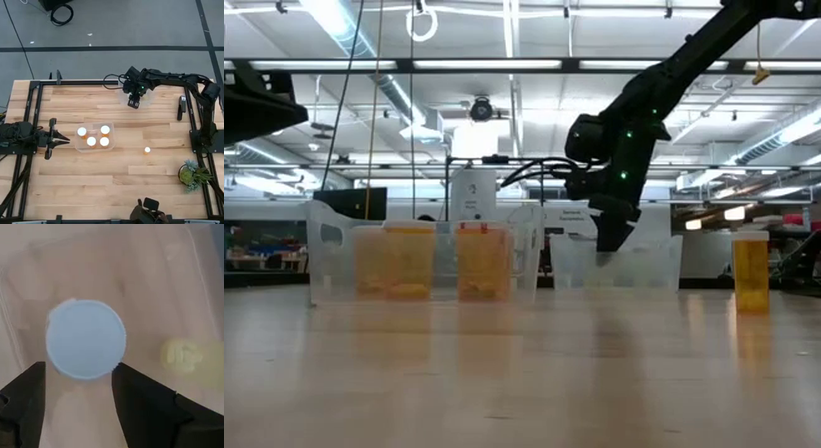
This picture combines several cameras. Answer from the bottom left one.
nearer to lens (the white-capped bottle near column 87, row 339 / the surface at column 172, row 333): the white-capped bottle near column 87, row 339
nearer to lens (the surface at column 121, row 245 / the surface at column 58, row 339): the surface at column 58, row 339
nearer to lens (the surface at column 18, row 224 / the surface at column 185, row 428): the surface at column 185, row 428
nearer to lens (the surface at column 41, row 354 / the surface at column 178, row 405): the surface at column 178, row 405
